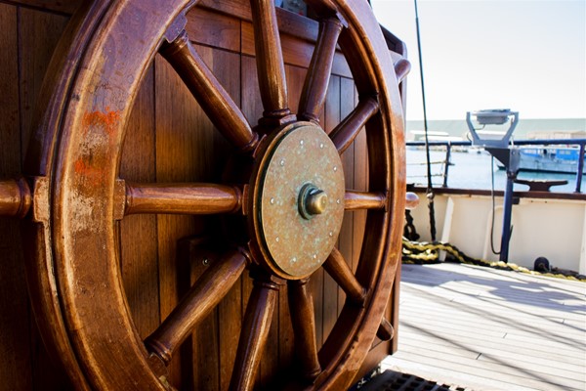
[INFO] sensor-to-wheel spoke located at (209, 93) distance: 138 centimeters
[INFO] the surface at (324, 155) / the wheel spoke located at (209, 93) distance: 27 centimeters
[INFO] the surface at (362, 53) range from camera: 170 centimeters
